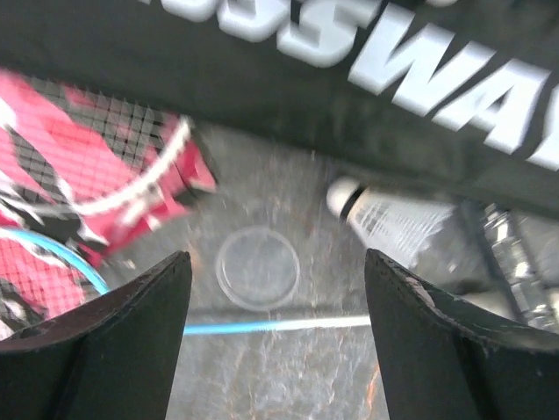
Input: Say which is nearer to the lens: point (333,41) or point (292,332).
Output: point (333,41)
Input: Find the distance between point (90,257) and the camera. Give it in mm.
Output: 296 mm
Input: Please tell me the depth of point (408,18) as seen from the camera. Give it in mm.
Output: 222 mm
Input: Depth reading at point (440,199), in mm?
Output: 248 mm
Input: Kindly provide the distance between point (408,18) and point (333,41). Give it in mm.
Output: 47 mm
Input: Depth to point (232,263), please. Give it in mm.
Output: 306 mm
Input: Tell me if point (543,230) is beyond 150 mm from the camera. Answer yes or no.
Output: yes
